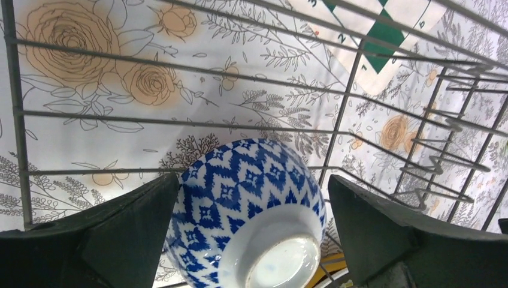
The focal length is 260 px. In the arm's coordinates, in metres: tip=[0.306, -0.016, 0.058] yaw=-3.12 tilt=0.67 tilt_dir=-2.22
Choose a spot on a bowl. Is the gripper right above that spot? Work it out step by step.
Bowl: pixel (251, 203)
Spot straight below the gripper: (251, 179)
Error right in the image ≈ -0.008 m
Error up in the image ≈ -0.004 m
Image right, in the arm's axes = (cos(yaw), sin(yaw)) = (cos(-3.12), sin(-3.12)) = (-1.000, -0.022)
Image up, in the arm's axes = (-sin(yaw), cos(yaw)) = (0.022, -1.000)
Move = error right × image right + error up × image up = -0.008 × (-1.000, -0.022) + (-0.004) × (0.022, -1.000) = (0.008, 0.004) m
Target = tip + move = (0.306, -0.016) + (0.008, 0.004) = (0.314, -0.012) m
Length of the move = √(0.008² + 0.004²) = 0.009 m
Lined up (within 0.02 m)? 0.009 < 0.02, so yes
